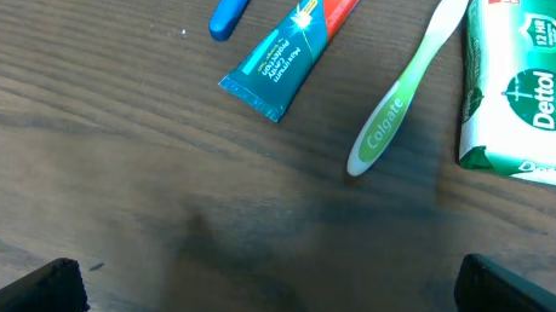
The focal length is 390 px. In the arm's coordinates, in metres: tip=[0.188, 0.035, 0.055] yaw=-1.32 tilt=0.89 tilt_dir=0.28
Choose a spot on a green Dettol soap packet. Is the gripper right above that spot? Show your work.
Green Dettol soap packet: at (543, 126)
Where the gripper would land: (261, 294)
Gap right in the image ≈ 0.109 m
Gap up in the image ≈ 0.059 m
Image right, in the arm's axes = (cos(yaw), sin(yaw)) = (cos(-1.32), sin(-1.32)) = (0.248, -0.969)
Image up, in the arm's axes = (-sin(yaw), cos(yaw)) = (0.969, 0.248)
Move = gap right × image right + gap up × image up = 0.109 × (0.248, -0.969) + 0.059 × (0.969, 0.248) = (0.084, -0.091) m
New position = tip + move = (0.188, 0.035) + (0.084, -0.091) = (0.272, -0.056) m
Length of the move = √(0.084² + (-0.091)²) = 0.124 m
Lined up (within 0.02 m)? 0.124 ≥ 0.02, so no
